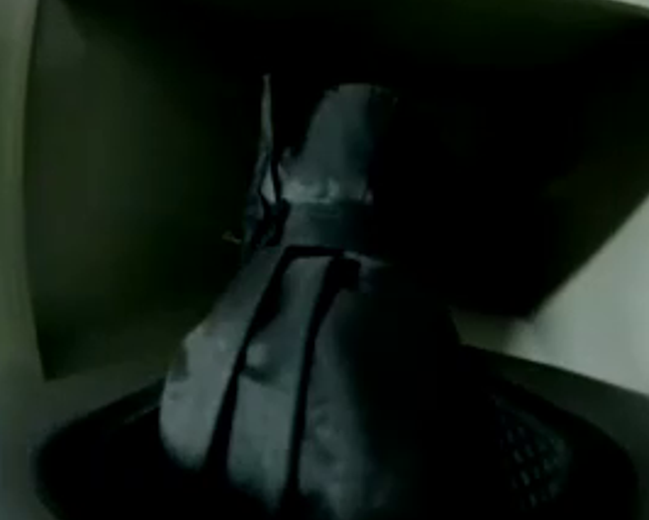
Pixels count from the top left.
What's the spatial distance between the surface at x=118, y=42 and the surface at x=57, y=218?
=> 9.8 centimetres
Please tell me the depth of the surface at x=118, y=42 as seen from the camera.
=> 16.1 centimetres
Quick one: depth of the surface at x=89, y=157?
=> 16.7 centimetres
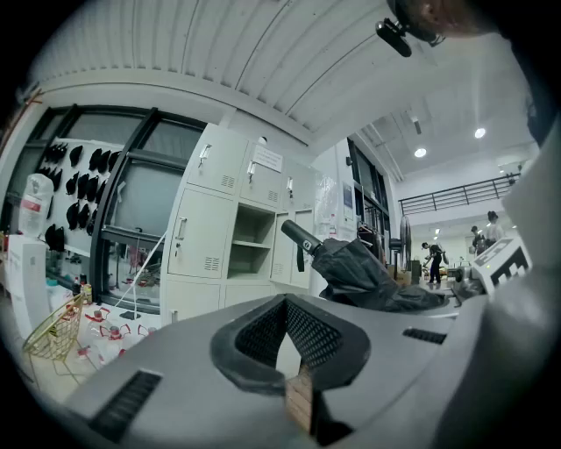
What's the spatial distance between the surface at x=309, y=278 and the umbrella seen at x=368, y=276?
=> 49.2 centimetres
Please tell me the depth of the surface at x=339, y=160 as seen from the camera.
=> 221.3 centimetres
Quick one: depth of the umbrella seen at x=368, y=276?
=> 15.0 centimetres
